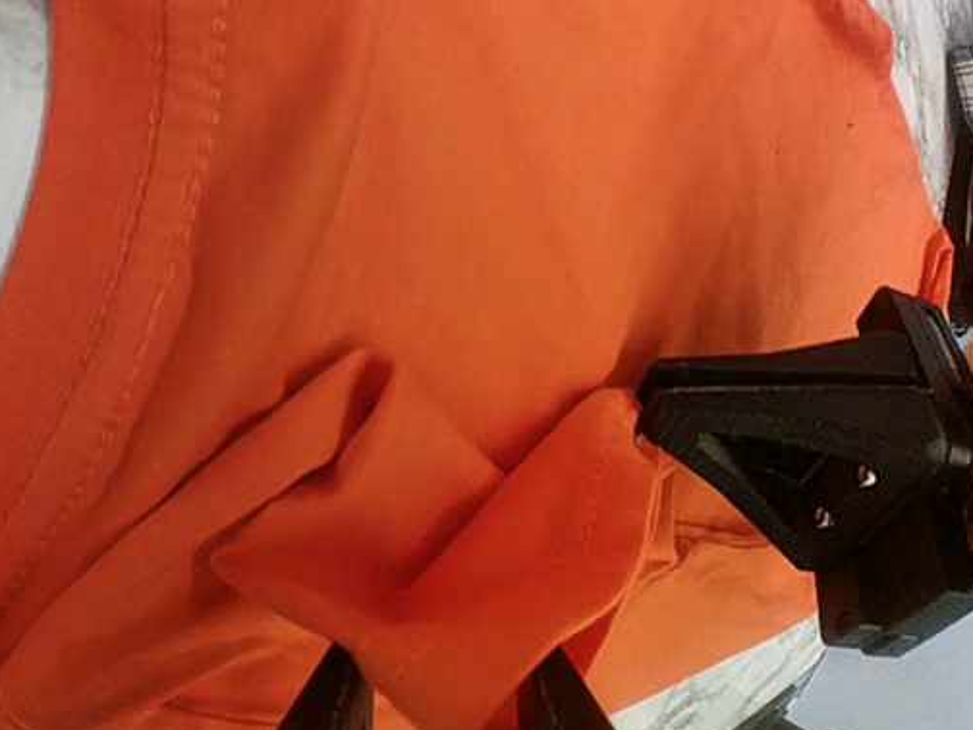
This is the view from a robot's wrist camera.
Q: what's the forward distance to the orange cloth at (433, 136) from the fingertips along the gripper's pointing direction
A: Approx. 6.0 centimeters.
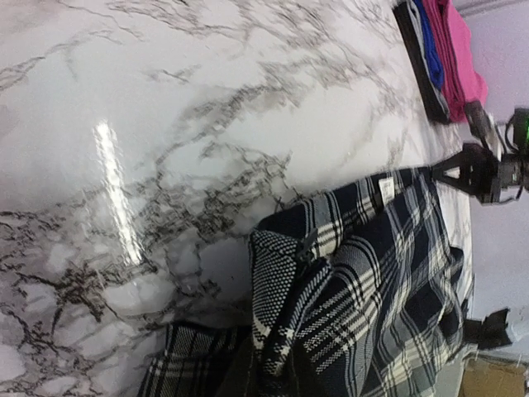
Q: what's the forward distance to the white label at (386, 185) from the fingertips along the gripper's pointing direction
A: Approx. 18.2 centimeters.
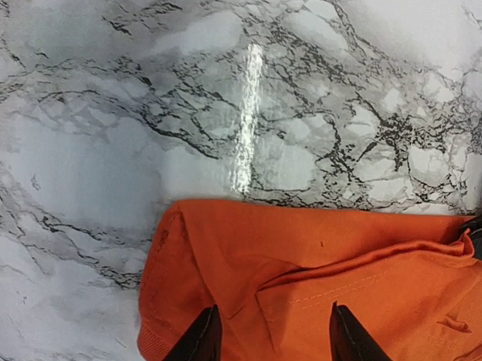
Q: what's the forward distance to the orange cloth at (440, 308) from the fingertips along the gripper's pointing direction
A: Approx. 4.5 centimeters.
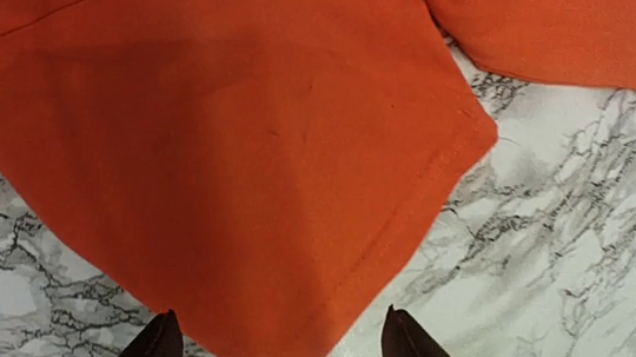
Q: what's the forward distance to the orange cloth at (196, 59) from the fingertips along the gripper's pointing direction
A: Approx. 8.2 centimeters.
